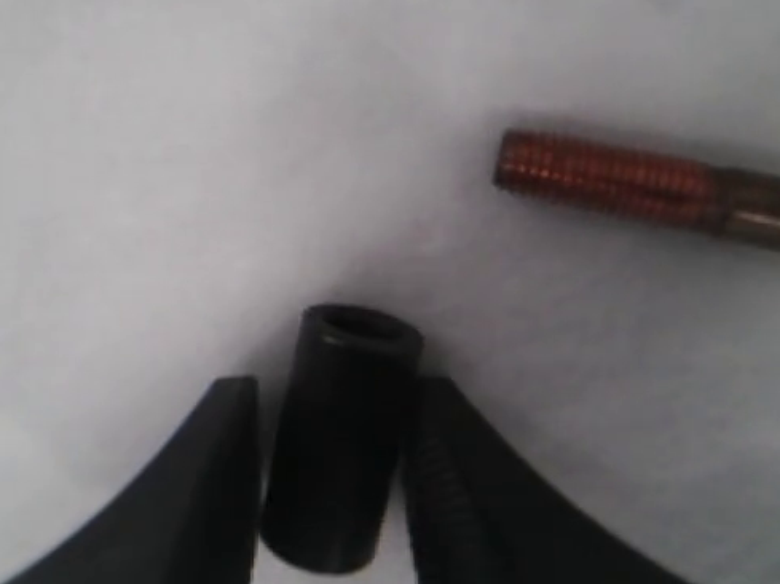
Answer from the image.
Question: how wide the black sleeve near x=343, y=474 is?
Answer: 1.7 cm

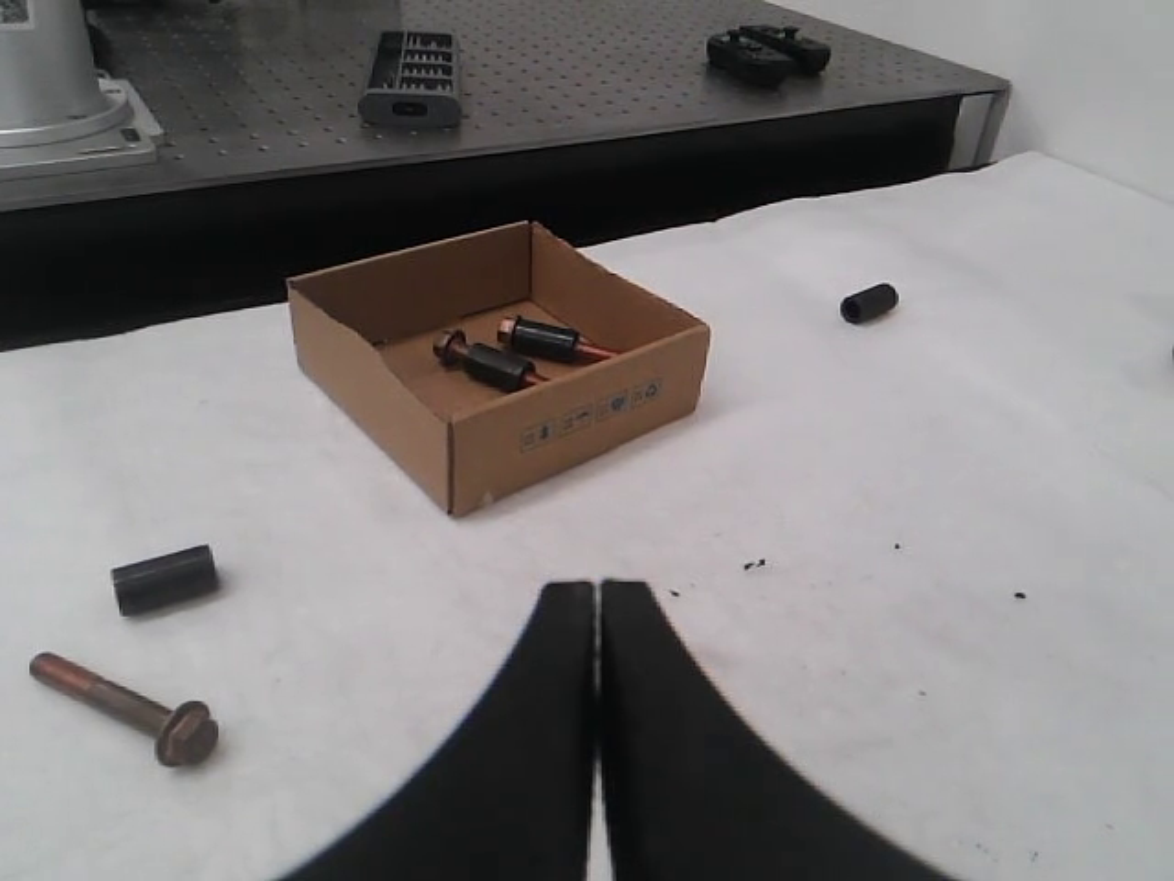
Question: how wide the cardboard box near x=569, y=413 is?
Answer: 17.8 cm

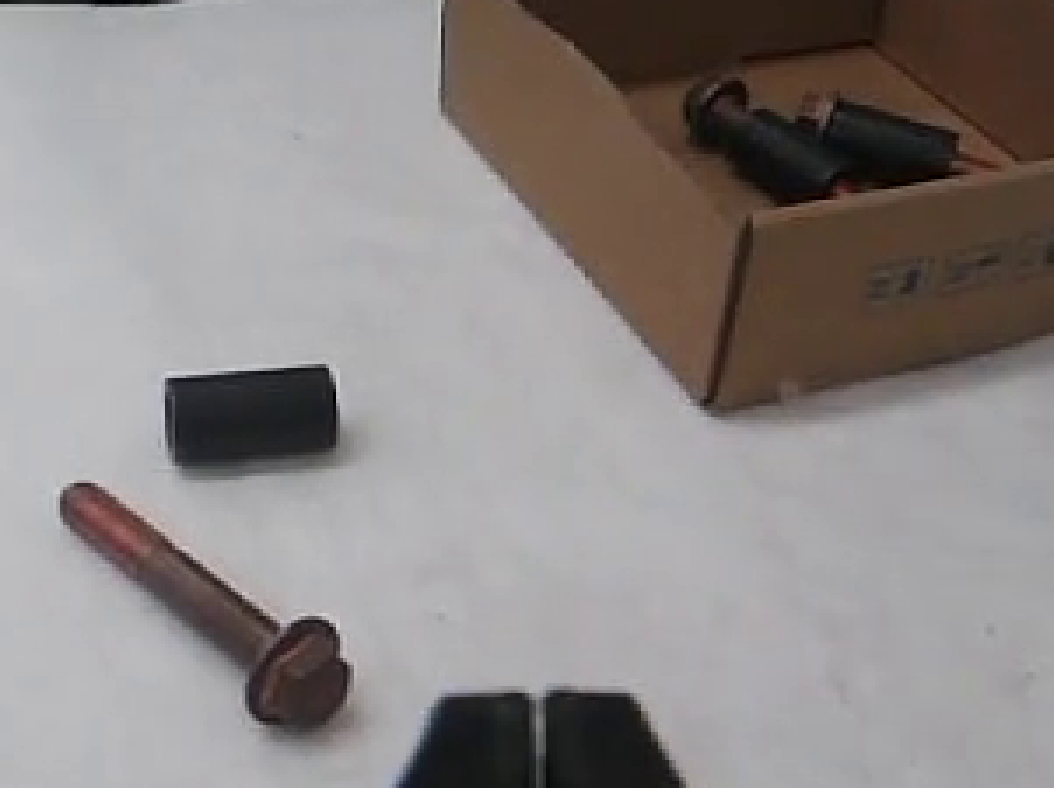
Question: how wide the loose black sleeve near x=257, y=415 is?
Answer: 1.8 cm

